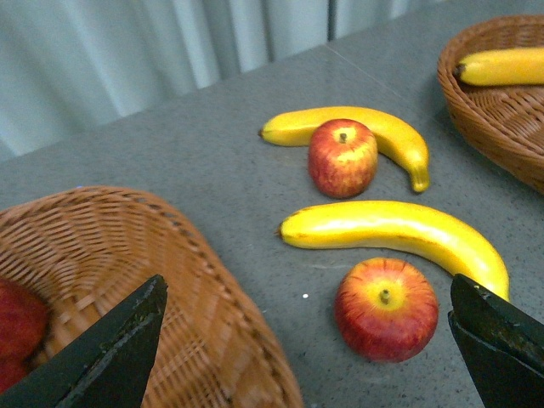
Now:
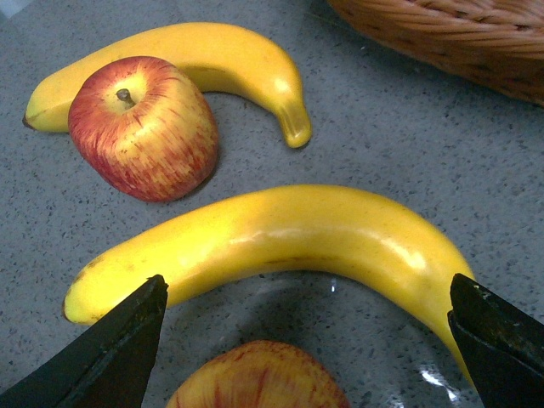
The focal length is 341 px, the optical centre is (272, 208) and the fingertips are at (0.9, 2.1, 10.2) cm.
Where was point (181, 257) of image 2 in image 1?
[353, 219]
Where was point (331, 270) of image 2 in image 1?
[427, 255]
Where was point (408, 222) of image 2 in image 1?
[480, 241]
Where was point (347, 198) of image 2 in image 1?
[448, 218]
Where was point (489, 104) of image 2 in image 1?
[540, 203]
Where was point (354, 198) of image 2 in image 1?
[452, 219]
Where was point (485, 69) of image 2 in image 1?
[541, 181]
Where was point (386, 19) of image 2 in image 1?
[488, 140]
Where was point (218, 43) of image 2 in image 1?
[387, 124]
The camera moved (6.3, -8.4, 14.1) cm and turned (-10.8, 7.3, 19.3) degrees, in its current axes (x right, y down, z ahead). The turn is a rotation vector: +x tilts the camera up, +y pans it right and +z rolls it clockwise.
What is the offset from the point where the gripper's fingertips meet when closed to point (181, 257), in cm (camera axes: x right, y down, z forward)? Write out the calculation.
Match in image 1: (353, 219)
Lens distortion: small
Without the rotation = (353, 219) rotated by (10.8, -7.3, -19.3) degrees = (298, 136)
Shift in y = 136 - 257 = -121 px
Pixels from centre = 136 - 208 = -72 px
Depth = (focal length · move down - pixels from centre · move ahead) / shift = (341 · (-8.4) - (-72) · 14.1) / (-121) = (-2864.4 - (-1015.2)) / (-121) = -1849.2 / (-121) = 15.3 cm
Right of the camera = (x - centre x) · depth / focal length = (181 - 272) · 15.3 / 341 = -4.1 cm
Down from the camera = (y - centre y) · depth / focal length = (257 - 208) · 15.3 / 341 = 2.2 cm
From the fingertips = (right, down, depth) - fingertips = (-4.1, 2.2, 15.3) - (0.9, 2.1, 10.2) = (-5.0, 0.1, 5.1) cm
Between the fingers? no
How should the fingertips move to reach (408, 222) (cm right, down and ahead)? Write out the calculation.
Match in image 1: (480, 241)
Lens distortion: small
Without the rotation = (480, 241) rotated by (10.8, -7.3, -19.3) degrees = (417, 117)
Shift in y = 117 - 222 = -105 px
Pixels from centre = 117 - 208 = -91 px
Depth = (focal length · move down - pixels from centre · move ahead) / shift = (341 · (-8.4) - (-91) · 14.1) / (-105) = (-2864.4 - (-1283.1)) / (-105) = -1581.3 / (-105) = 15.1 cm
Right of the camera = (x - centre x) · depth / focal length = (408 - 272) · 15.1 / 341 = 6.0 cm
Down from the camera = (y - centre y) · depth / focal length = (222 - 208) · 15.1 / 341 = 0.6 cm
From the fingertips = (right, down, depth) - fingertips = (6.0, 0.6, 15.1) - (0.9, 2.1, 10.2) = (5.1, -1.5, 4.9) cm
Between the fingers? no
